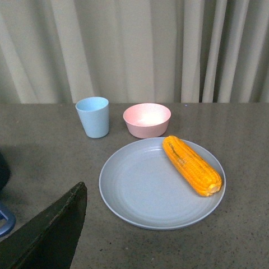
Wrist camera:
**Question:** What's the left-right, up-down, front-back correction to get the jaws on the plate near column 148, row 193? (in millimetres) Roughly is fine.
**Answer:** 28 mm left / 216 mm down / 218 mm forward

